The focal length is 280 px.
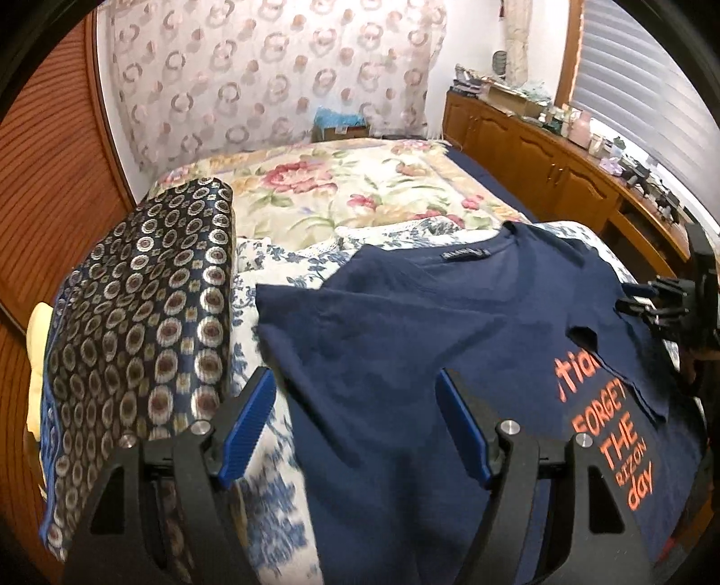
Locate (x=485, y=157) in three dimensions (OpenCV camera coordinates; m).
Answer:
(0.890, -0.985, 1.597)

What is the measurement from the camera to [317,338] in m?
0.186

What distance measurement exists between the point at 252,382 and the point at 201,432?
0.034m

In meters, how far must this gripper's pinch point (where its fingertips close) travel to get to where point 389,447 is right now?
0.059

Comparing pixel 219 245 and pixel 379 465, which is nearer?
pixel 379 465

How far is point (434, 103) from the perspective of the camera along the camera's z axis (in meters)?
1.717

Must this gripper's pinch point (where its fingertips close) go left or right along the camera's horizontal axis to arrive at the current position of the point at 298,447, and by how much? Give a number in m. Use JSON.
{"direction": "left", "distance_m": 0.035}

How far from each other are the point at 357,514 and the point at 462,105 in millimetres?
2281

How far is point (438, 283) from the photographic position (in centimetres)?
23.7

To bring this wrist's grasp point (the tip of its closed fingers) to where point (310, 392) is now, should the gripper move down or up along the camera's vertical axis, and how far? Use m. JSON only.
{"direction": "down", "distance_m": 0.022}

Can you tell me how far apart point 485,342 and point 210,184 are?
0.885 feet

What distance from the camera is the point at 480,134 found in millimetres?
1547

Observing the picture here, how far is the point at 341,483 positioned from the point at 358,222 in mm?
698

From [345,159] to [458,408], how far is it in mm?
1171

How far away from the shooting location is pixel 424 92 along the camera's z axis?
5.226 feet

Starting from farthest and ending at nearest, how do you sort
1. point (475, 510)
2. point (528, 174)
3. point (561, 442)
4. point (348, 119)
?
point (348, 119) → point (528, 174) → point (475, 510) → point (561, 442)

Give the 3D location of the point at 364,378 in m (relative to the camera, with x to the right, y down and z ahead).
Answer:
(0.004, 0.052, 0.175)

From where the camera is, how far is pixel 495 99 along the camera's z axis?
1.273 m

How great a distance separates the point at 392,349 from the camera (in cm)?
18.8

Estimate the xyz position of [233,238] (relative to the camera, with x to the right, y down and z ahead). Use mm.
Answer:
(-101, -49, 204)

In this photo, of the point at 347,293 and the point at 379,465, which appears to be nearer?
the point at 379,465

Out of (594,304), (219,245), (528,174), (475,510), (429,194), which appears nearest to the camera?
(475,510)

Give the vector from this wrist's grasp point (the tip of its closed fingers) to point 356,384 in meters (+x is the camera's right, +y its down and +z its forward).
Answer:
(-0.001, 0.020, 0.042)

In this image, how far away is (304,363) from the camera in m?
0.176

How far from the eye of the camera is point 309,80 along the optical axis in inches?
54.52

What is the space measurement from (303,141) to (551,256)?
1.886 meters

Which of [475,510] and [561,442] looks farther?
[475,510]
